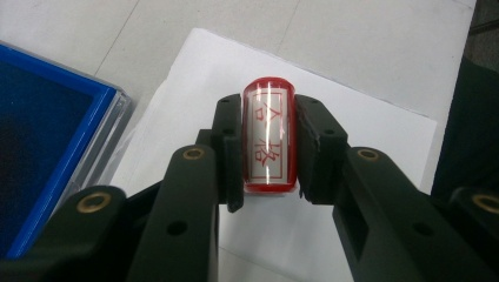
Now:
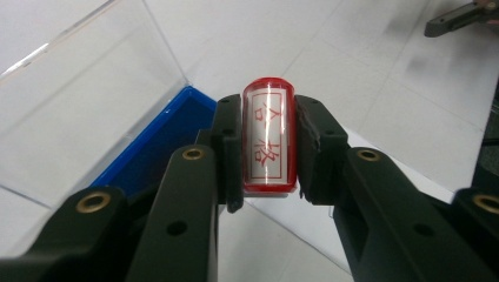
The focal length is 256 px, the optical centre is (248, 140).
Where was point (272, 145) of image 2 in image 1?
moved
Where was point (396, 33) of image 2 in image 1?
out of view
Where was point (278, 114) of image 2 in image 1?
moved
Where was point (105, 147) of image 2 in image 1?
out of view
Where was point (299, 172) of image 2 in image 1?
on the gripper
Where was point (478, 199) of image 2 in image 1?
on the gripper
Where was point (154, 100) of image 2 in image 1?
out of view
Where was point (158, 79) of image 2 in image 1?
out of view
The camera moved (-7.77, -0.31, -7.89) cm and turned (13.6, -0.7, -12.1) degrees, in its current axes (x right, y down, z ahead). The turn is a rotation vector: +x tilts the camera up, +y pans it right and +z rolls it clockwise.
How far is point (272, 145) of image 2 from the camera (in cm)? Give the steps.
Same point in image 1: it moved, so can't triangulate
Depth by eye ≈ 10.1 cm
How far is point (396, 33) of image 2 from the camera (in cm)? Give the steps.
Same point in image 1: out of view, so can't triangulate
Depth by eye ≈ 30.7 cm
